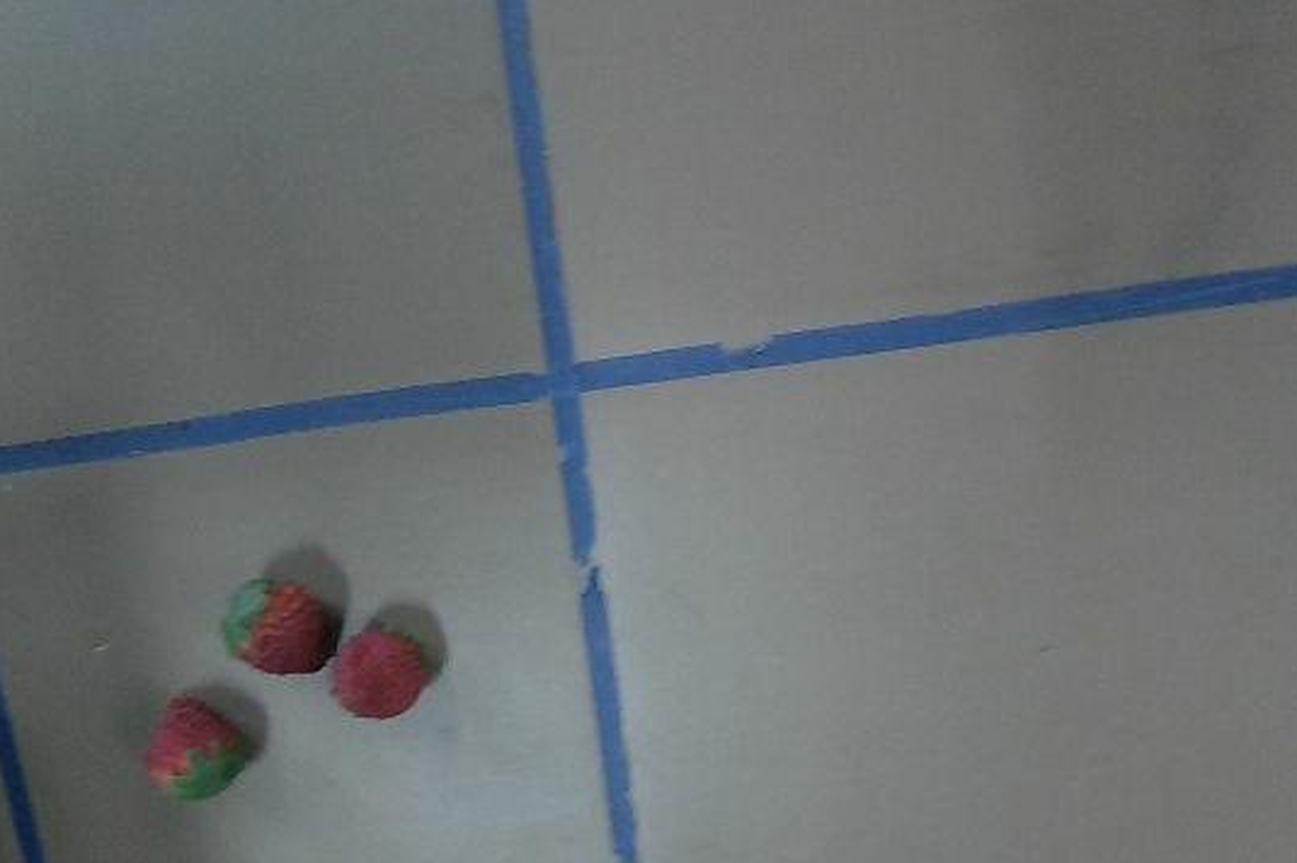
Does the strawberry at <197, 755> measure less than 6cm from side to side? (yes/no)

yes

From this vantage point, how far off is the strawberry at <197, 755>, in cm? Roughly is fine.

39cm

